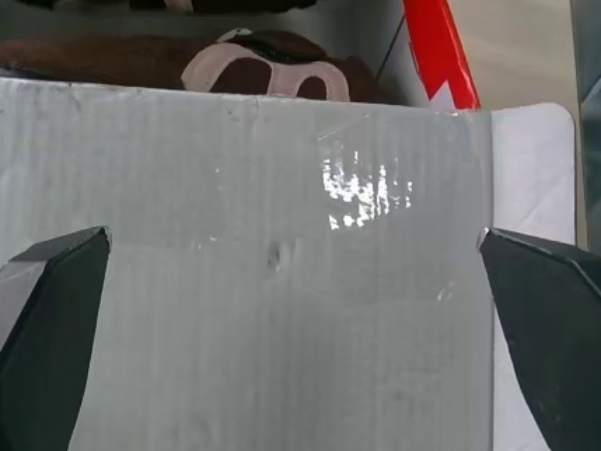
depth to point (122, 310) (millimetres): 134
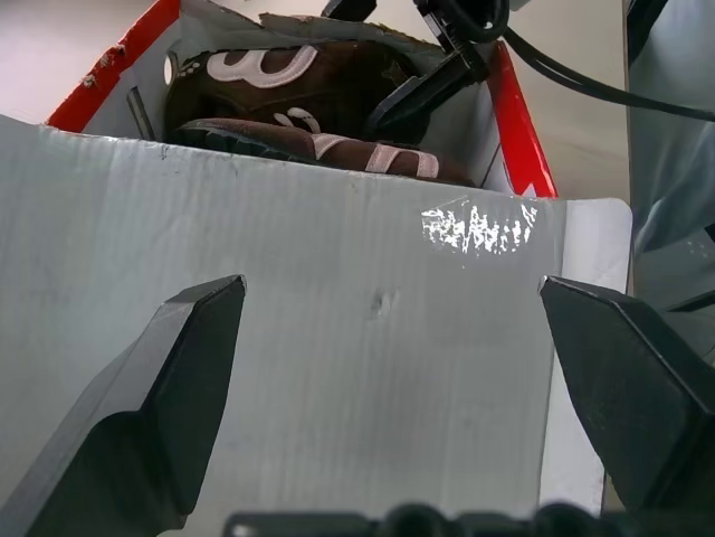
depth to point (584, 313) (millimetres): 87
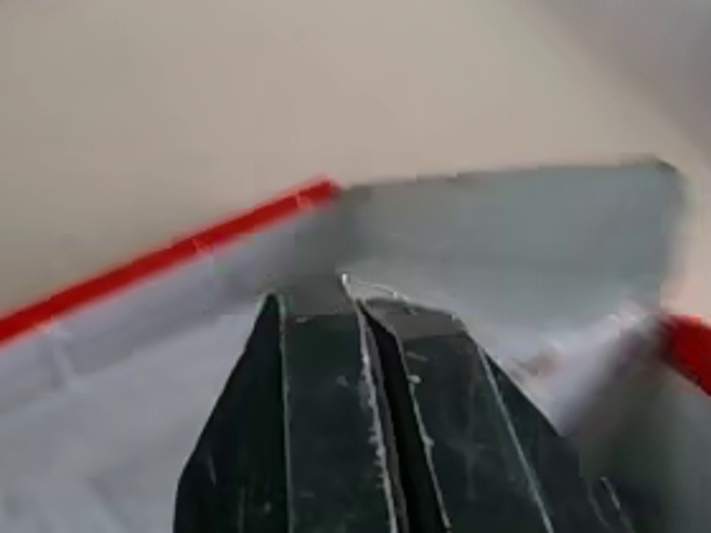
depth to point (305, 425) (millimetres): 72
